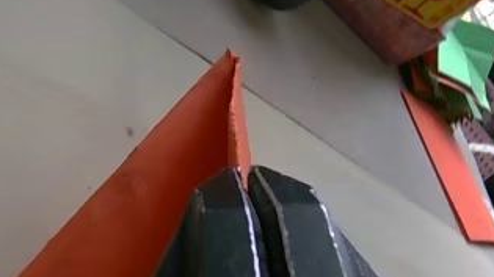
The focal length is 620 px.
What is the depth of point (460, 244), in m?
0.466
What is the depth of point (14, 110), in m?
0.150
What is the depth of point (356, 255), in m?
0.073
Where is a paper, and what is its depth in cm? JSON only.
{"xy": [468, 218], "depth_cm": 51.9}
